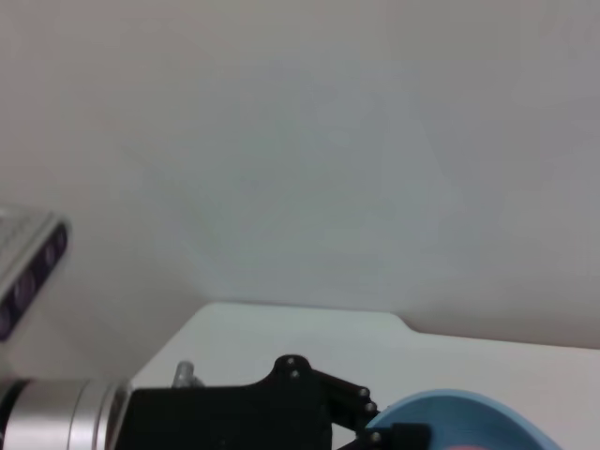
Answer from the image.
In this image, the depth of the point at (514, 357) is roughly 45.9 centimetres.
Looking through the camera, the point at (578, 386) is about 40.6 centimetres away.
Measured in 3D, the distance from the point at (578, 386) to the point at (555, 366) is 2.6 centimetres.
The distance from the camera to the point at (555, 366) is 43.0 centimetres.
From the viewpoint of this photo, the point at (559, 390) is 41.3 centimetres away.
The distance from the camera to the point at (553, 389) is 41.6 centimetres.
